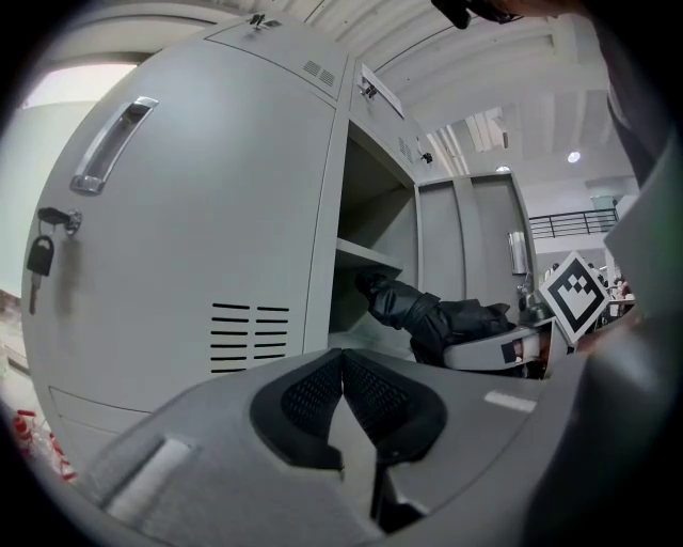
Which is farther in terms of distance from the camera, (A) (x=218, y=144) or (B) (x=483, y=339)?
(B) (x=483, y=339)

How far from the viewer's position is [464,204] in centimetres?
30.5

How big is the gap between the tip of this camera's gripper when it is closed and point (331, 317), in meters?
0.50

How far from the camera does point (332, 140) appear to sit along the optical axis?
0.20 meters

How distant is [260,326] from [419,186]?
46.7 cm

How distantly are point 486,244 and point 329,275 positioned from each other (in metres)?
0.34

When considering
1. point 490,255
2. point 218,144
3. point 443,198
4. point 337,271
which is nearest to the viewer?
point 218,144

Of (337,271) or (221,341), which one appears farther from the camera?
(337,271)

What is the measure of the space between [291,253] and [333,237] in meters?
0.06

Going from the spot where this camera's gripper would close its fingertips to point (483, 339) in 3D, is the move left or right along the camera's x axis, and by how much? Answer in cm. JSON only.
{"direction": "right", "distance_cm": 13.9}

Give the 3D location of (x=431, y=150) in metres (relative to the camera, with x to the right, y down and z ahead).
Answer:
(0.437, -0.592, 0.615)

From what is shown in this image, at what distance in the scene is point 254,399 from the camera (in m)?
0.05

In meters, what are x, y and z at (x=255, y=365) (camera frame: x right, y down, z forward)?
(-0.077, 0.085, 0.122)

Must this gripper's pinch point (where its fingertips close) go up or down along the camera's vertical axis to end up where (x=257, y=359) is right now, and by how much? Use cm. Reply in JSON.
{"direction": "down", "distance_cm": 2.5}

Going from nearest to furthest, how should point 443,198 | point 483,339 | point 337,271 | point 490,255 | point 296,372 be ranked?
point 296,372 → point 483,339 → point 490,255 → point 443,198 → point 337,271

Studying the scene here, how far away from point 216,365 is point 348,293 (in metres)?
0.46

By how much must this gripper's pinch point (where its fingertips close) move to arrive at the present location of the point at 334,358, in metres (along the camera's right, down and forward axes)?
(-0.013, 0.002, -0.015)

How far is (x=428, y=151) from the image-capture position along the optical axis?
567 mm

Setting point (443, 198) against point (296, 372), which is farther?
point (443, 198)

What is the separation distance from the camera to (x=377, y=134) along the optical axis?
0.28 meters

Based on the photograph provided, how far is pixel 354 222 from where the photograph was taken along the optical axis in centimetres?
58.0

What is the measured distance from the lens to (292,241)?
0.15 metres

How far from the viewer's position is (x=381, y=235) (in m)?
0.47

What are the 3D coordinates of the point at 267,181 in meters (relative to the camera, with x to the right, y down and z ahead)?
(-0.073, -0.089, 0.138)

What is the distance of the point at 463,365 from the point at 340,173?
27.6 centimetres

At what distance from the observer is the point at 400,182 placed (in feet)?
1.31

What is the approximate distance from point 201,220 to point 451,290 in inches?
16.29
